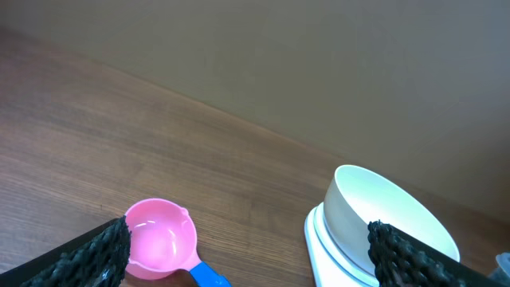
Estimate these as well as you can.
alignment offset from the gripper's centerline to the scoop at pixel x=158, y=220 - Left: 10cm and down: 12cm
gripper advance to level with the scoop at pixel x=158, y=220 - 14cm
